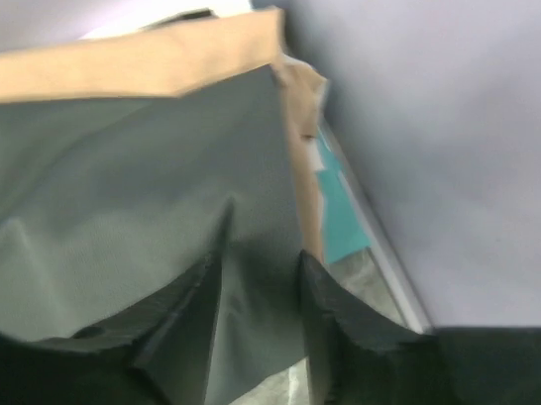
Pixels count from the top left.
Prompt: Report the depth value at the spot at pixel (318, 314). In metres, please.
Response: approximately 0.088 m

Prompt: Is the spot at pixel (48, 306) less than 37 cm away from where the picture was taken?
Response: yes

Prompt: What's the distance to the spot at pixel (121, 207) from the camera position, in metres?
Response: approximately 0.170 m

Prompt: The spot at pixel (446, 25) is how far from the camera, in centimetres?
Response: approximately 17.8 cm

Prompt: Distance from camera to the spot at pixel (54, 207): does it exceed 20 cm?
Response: no

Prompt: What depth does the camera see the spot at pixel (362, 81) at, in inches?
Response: approximately 10.6 in

